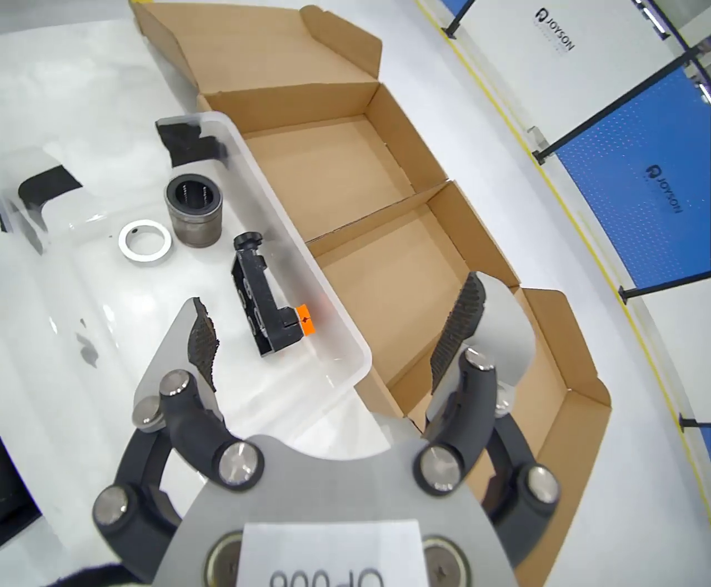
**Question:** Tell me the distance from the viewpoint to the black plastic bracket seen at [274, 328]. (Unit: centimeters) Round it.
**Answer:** about 26 cm

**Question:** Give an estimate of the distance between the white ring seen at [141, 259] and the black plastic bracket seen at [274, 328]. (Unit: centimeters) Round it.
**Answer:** about 16 cm

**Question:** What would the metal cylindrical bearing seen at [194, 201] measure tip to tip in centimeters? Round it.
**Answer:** about 8 cm

